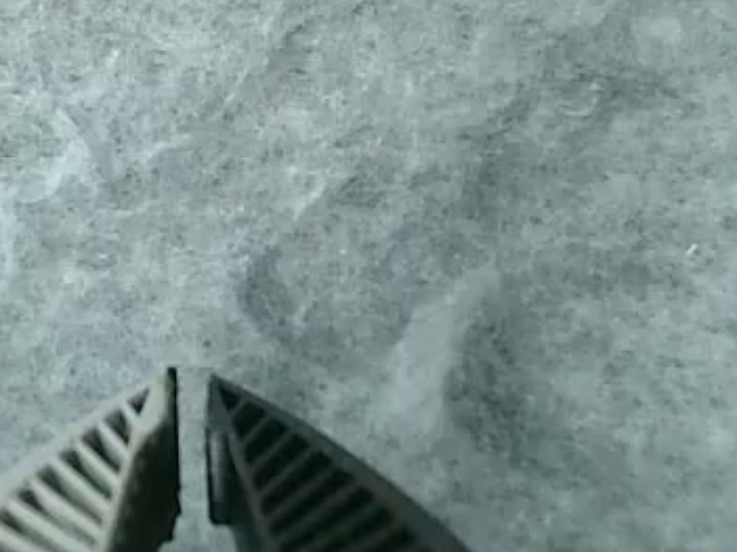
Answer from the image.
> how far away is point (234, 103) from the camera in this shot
around 170 mm
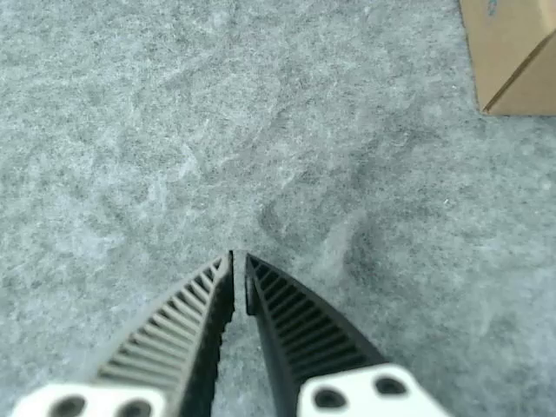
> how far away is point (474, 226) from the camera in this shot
around 156 mm
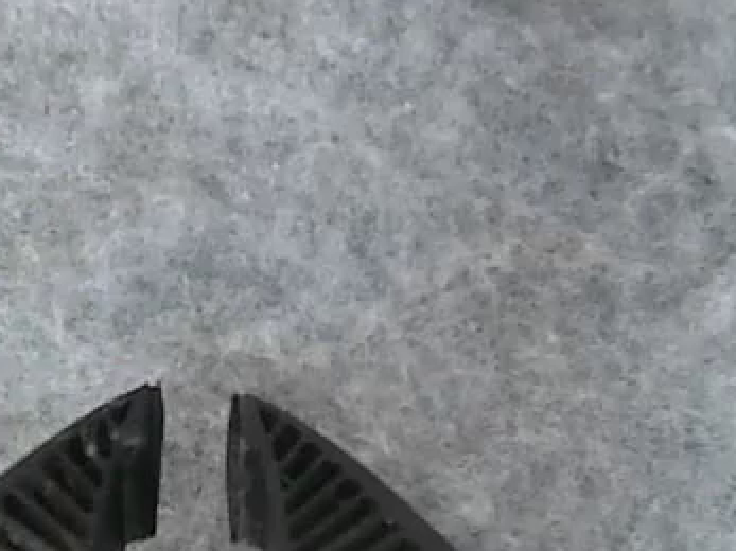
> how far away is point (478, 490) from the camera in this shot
around 143 mm
